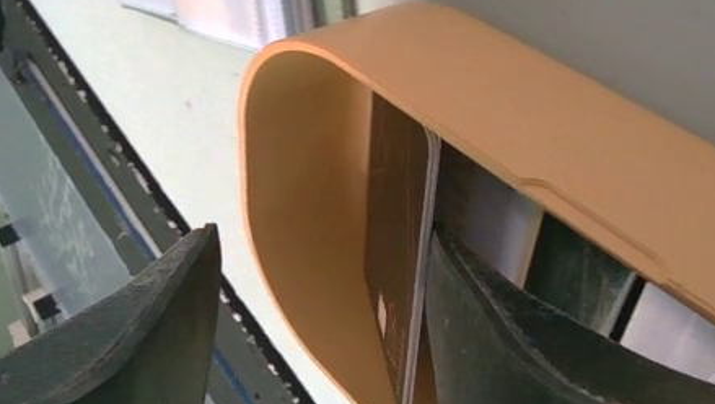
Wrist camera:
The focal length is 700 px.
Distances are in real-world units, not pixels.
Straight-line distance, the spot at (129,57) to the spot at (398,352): 23 cm.
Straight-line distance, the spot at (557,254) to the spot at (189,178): 23 cm.
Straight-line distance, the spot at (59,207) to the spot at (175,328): 56 cm.
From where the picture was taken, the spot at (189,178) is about 35 cm away.
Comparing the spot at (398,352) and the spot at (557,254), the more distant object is the spot at (398,352).
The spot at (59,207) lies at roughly 61 cm from the camera.
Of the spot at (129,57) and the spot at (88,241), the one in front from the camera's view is the spot at (129,57).
